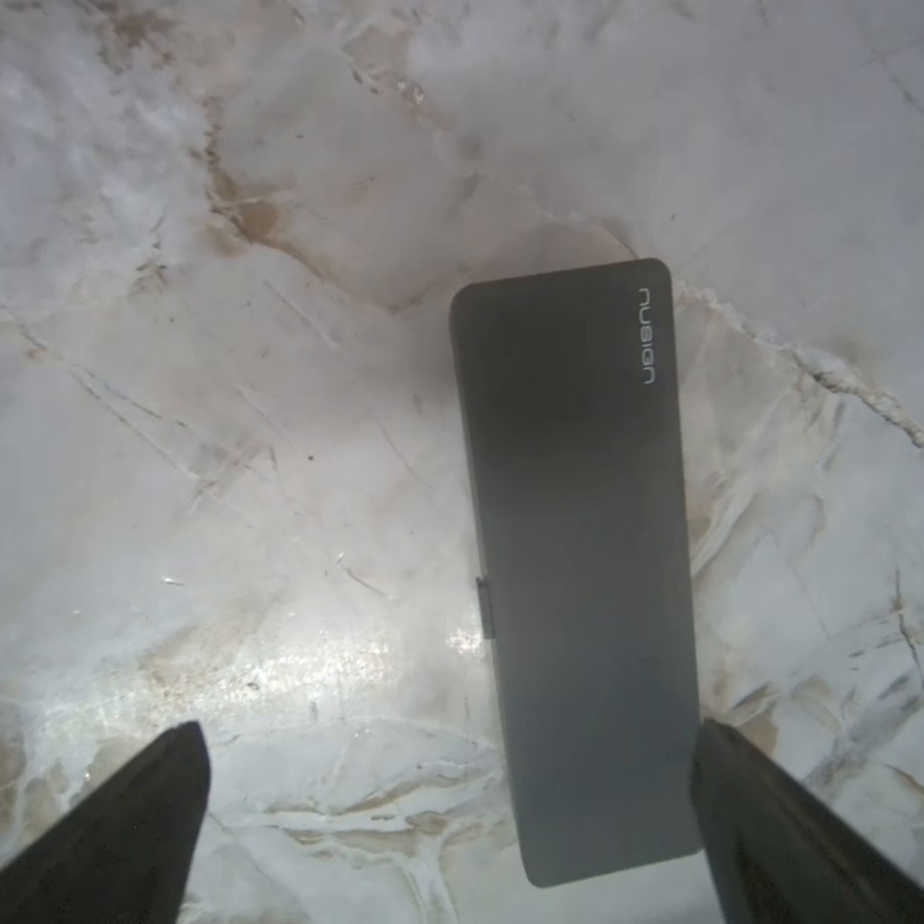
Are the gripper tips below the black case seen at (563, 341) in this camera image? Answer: yes
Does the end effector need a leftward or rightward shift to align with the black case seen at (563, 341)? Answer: right
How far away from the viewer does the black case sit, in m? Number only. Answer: 0.159
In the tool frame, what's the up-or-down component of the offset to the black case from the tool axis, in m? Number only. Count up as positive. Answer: +0.047
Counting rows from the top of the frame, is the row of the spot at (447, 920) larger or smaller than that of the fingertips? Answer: larger
